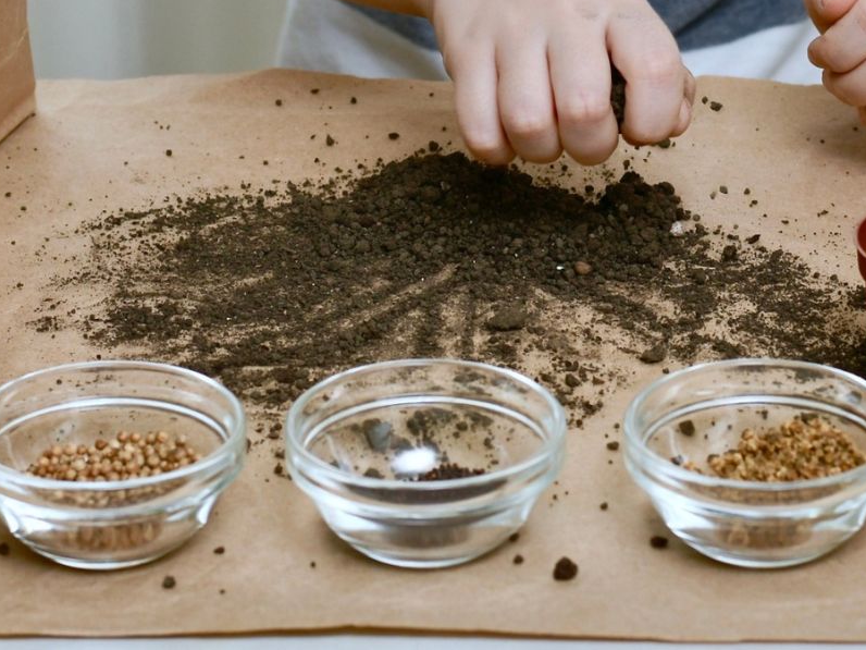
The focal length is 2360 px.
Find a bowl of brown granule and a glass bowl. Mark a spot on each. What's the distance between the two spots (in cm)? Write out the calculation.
Bowl of brown granule: pixel (762, 456), depth ≈ 71.3 cm
Glass bowl: pixel (424, 456), depth ≈ 72.3 cm
Gap in the image plane ≈ 10.2 cm
Depth gap = 72.3 - 71.3 = 1.0 cm
Total distance = √(gap in the image plane² + depth gap²) = √(10.2² + 1.0²) = 10.2 cm
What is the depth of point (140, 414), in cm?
74.0
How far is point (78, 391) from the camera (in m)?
0.744
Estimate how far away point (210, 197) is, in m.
0.939
